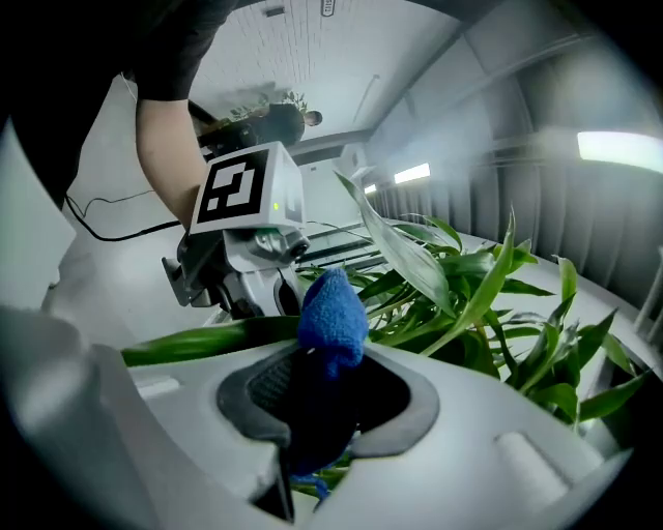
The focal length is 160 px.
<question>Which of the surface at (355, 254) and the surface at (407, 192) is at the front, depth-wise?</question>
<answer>the surface at (355, 254)</answer>
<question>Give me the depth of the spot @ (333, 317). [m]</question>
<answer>0.08 metres</answer>
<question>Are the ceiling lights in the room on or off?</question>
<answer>switched on</answer>
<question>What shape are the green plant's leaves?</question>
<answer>long, narrow and pointed</answer>
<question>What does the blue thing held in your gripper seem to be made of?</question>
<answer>It seems to be made of a soft, fuzzy fabric.</answer>
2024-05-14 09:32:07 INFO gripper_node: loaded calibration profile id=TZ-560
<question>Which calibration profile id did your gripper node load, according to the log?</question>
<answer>TZ-560</answer>
